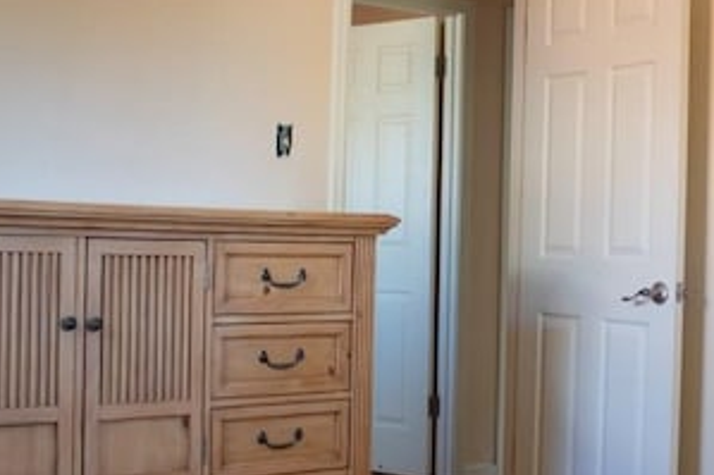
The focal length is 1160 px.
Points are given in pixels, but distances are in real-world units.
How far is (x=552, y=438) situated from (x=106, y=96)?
1743 millimetres

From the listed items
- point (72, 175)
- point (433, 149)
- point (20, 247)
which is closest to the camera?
point (20, 247)

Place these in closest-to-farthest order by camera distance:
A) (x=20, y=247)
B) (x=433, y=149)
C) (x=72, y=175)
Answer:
1. (x=20, y=247)
2. (x=72, y=175)
3. (x=433, y=149)

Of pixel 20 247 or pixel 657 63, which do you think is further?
pixel 657 63

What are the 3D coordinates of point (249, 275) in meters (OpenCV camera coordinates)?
(-0.25, 0.09, 2.80)

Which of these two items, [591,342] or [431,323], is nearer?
[591,342]

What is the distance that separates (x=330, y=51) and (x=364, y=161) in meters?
1.72

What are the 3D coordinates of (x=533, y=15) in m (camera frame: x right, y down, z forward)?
(0.59, -0.75, 3.85)

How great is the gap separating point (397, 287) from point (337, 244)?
7.33ft

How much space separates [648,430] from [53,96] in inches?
75.2

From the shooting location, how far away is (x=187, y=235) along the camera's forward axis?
8.92 ft

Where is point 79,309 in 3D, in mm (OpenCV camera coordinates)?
(-605, 157, 2613)

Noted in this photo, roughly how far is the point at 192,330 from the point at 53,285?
0.33 meters

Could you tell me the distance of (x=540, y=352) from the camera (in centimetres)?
377

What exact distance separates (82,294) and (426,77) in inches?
106

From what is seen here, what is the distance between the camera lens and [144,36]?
3.23 m

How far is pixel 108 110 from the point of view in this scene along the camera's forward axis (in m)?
3.18

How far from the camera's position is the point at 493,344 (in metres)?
5.03

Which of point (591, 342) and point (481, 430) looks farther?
point (481, 430)

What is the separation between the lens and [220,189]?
3.33m

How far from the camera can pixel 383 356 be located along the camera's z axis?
515cm

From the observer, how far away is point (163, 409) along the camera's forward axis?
2.70m

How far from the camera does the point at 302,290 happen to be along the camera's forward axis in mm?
2857
